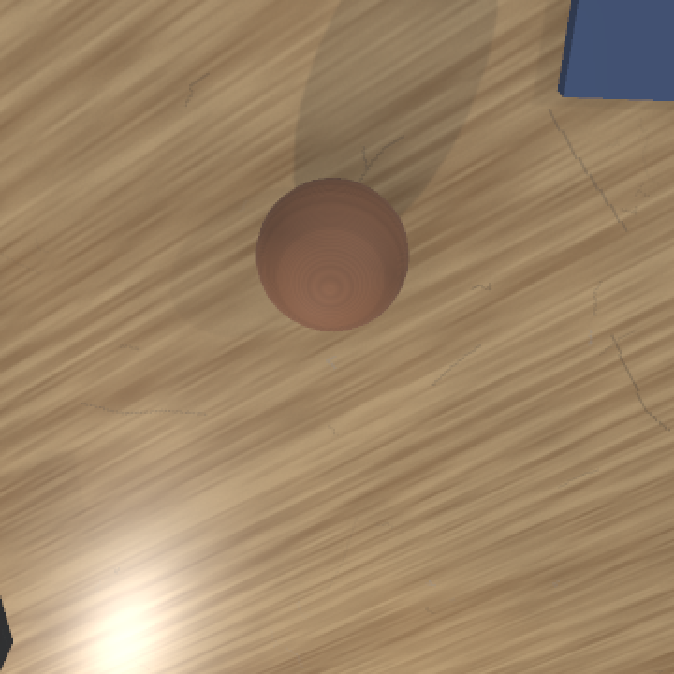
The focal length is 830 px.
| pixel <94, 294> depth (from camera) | 26.2 cm. |
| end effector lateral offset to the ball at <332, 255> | 0.4 cm left. |
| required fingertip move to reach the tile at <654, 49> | 8.1 cm right, 5.2 cm up and 13.8 cm forward. |
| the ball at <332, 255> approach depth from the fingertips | 10.7 cm. |
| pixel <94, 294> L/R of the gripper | Left. |
